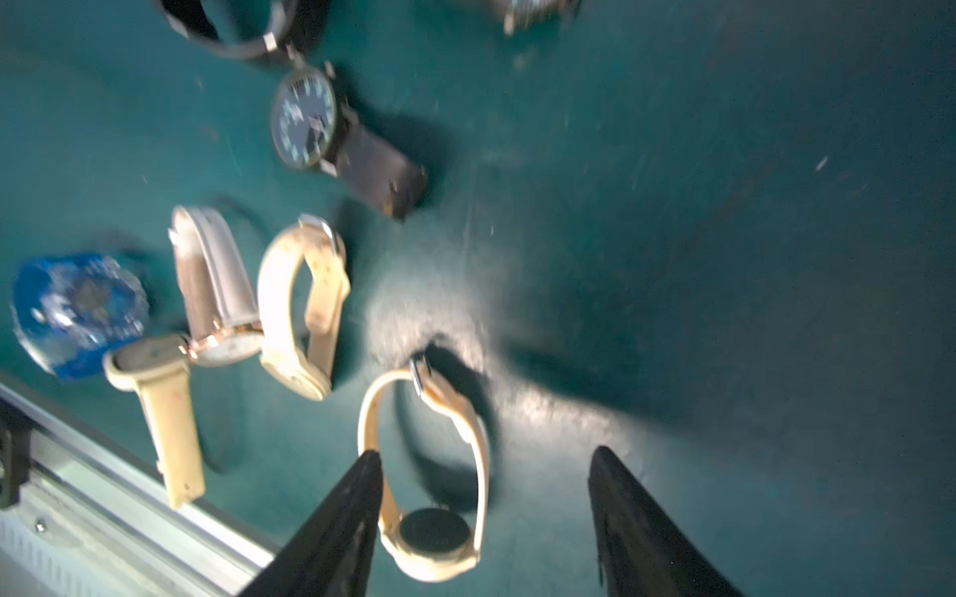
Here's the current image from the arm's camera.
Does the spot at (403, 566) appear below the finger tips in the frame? yep
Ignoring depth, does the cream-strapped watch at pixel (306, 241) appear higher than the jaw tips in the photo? yep
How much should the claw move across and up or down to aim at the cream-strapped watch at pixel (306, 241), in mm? 69 mm left, then 43 mm up
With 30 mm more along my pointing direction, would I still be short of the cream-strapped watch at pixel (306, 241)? yep
